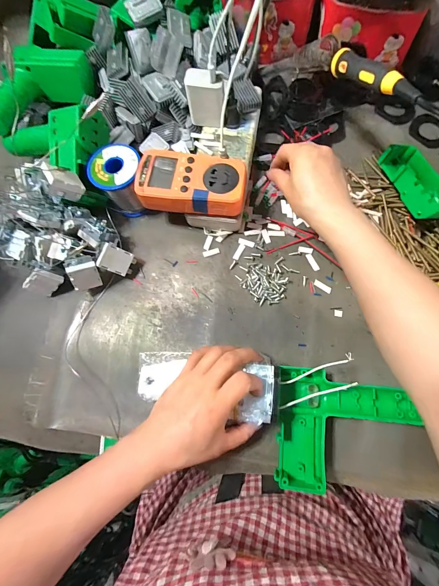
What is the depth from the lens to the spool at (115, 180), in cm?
35.1
